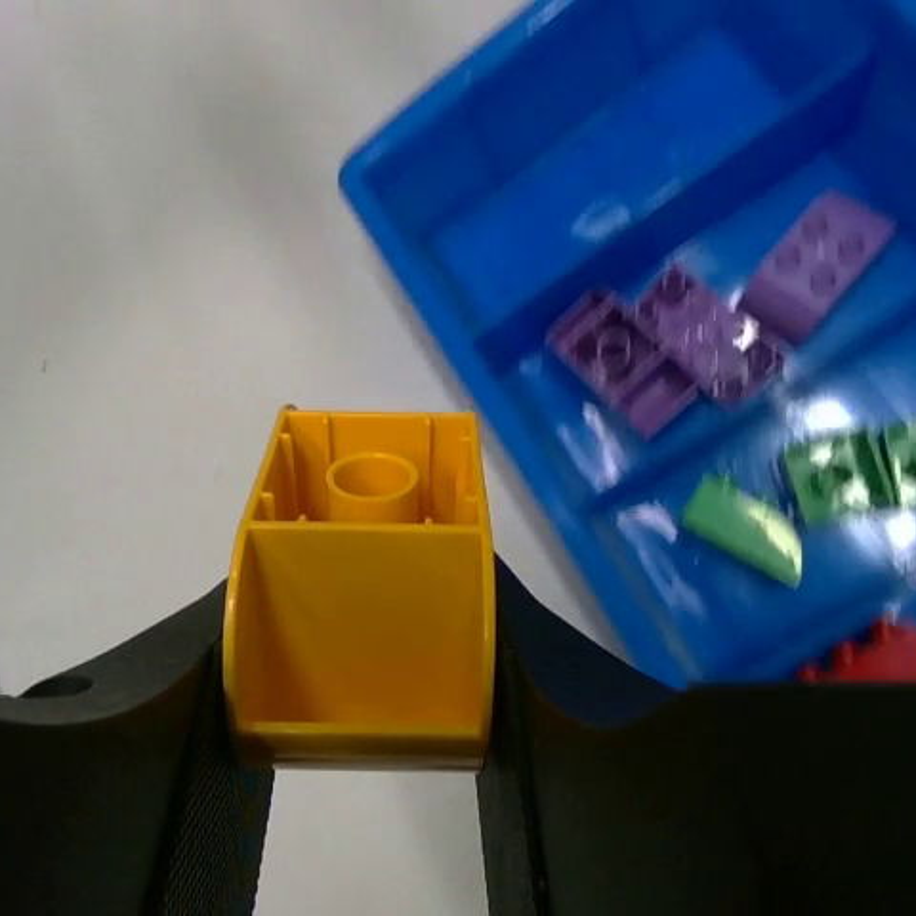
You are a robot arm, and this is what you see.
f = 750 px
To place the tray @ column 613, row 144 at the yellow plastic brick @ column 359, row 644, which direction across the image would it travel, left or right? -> left
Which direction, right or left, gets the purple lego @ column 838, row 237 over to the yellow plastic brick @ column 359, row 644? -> left
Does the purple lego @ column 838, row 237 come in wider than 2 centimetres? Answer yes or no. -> yes
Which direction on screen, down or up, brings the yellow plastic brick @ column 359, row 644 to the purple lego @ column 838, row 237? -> up
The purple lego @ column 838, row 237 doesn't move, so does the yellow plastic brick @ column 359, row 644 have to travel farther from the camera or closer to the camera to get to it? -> farther
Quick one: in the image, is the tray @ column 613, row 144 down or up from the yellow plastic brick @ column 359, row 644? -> up
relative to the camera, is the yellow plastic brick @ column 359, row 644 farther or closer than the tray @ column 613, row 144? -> closer
